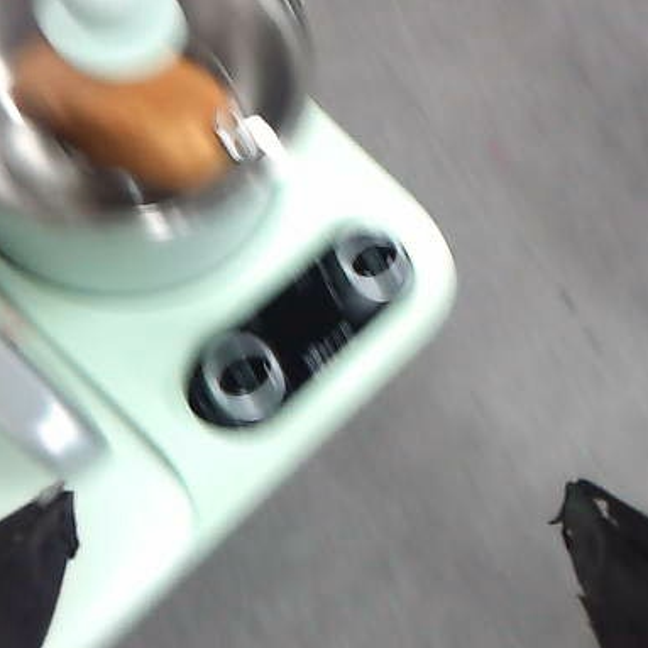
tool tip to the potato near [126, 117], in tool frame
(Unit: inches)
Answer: left 3, then up 2, then forward 8
